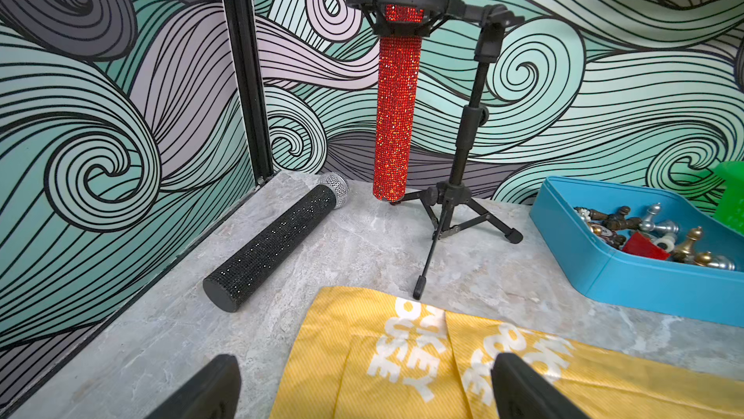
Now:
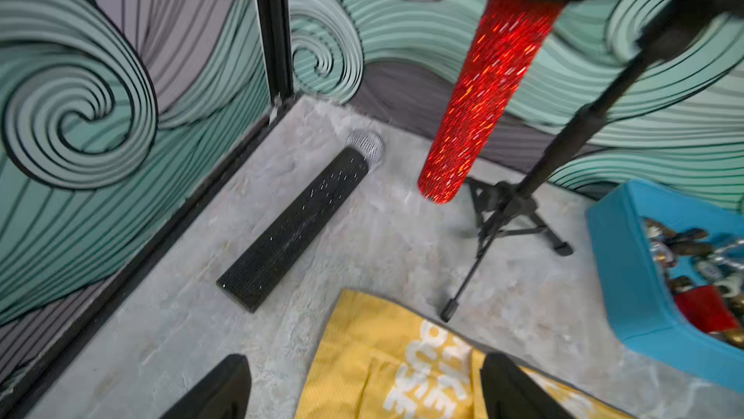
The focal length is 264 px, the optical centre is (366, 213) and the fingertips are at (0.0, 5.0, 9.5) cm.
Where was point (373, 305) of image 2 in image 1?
[349, 291]
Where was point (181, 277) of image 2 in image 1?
[170, 296]
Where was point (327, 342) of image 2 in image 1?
[308, 325]
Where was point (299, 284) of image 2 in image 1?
[280, 289]
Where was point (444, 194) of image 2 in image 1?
[393, 192]
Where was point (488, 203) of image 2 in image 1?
[431, 197]
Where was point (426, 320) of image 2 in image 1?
[400, 298]
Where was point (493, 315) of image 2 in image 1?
[463, 291]
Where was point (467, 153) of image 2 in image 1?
[399, 155]
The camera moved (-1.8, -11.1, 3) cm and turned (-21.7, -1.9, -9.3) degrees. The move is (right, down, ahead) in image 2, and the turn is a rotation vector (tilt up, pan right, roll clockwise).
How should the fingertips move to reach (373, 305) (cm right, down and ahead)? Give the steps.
Match in image 1: (349, 291)
Lens distortion: small
Without the rotation = (349, 291) rotated by (21.7, 1.9, 9.3) degrees = (354, 186)
Shift in y = 186 - 305 = -119 px
Pixels from centre = 186 - 213 = -27 px
Depth = (focal length * move down - pixels from centre * move ahead) / shift = (264 * (-11.1) - (-27) * 3) / (-119) = (-2930.4 - (-81)) / (-119) = -2849.4 / (-119) = 23.9 cm
Right of the camera ~ 0.6 cm
Down from the camera ~ 7.8 cm
From the fingertips = (right, down, depth) - fingertips = (0.6, 7.8, 23.9) - (0.0, 5.0, 9.5) = (0.6, 2.8, 14.4) cm
Between the fingers? no
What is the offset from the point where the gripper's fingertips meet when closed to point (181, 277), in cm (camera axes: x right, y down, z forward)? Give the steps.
Match in image 1: (170, 296)
Lens distortion: small
Without the rotation = (170, 296) rotated by (21.7, 1.9, 9.3) degrees = (185, 163)
Shift in y = 163 - 277 = -114 px
Pixels from centre = 163 - 213 = -50 px
Depth = (focal length * move down - pixels from centre * move ahead) / shift = (264 * (-11.1) - (-50) * 3) / (-114) = (-2930.4 - (-150)) / (-114) = -2780.4 / (-114) = 24.4 cm
Right of the camera ~ -17.1 cm
Down from the camera ~ 5.5 cm
From the fingertips = (right, down, depth) - fingertips = (-17.1, 5.5, 24.4) - (0.0, 5.0, 9.5) = (-17.1, 0.5, 14.9) cm
Between the fingers? no
